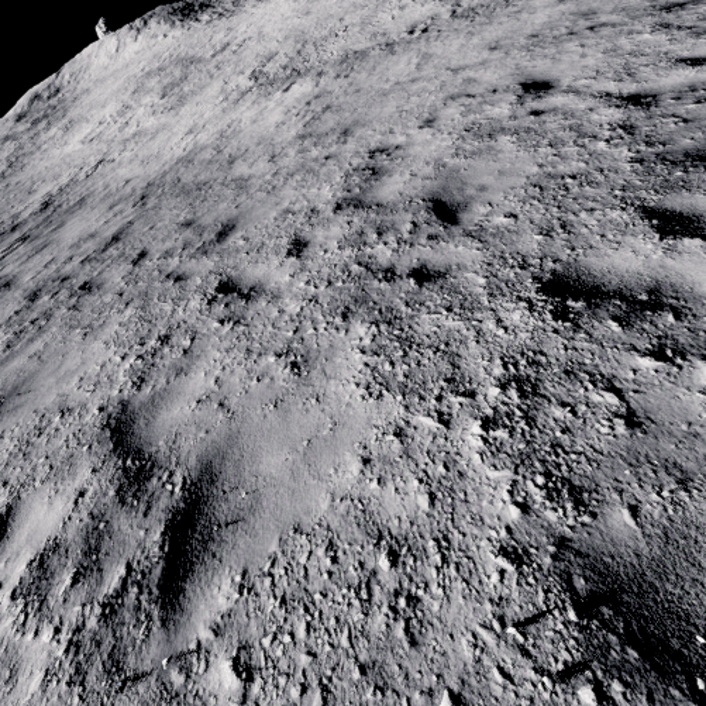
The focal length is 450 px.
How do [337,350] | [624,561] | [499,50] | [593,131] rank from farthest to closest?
[499,50] > [593,131] > [337,350] > [624,561]

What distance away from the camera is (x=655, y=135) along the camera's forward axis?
4.48 meters

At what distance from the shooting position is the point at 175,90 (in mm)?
30857

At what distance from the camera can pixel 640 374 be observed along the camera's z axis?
2.47 meters

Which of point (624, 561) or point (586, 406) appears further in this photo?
point (586, 406)

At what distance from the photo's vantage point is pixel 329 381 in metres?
3.53

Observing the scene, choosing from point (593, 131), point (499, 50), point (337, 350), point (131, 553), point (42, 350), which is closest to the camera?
point (131, 553)

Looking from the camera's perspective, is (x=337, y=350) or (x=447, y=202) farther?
(x=447, y=202)

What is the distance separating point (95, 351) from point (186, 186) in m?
7.63

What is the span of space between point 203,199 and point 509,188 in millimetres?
7509

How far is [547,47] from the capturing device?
8586 millimetres

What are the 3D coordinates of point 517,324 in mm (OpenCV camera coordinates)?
(1184, -208, 3156)

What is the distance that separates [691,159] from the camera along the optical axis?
3884 millimetres

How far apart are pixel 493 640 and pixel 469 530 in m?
0.47

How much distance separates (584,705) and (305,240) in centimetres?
536

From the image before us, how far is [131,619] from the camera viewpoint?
8.68 feet

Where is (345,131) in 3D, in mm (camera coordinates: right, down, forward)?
(-136, -4962, 9821)

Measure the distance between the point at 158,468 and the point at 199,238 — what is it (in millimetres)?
5340

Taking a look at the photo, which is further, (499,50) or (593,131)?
(499,50)

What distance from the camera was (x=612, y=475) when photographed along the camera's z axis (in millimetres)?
2132

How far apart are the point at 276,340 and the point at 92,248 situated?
8.34 m

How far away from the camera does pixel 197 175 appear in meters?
12.5

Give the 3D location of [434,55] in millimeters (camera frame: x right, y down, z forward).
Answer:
(2281, -8246, 11922)
